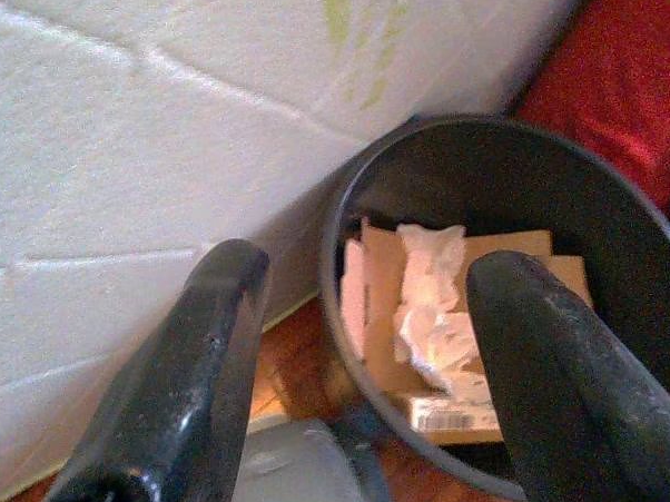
- is pixel column 167, row 5 behind pixel column 167, row 175 depth-wise
- Nope.
- is pixel column 167, row 91 behind pixel column 617, row 133 depth-wise
- Nope.
- is pixel column 199, row 72 behind pixel column 618, row 1 depth-wise
- Nope.
- distance camera pixel column 541, row 375
- 70 millimeters.
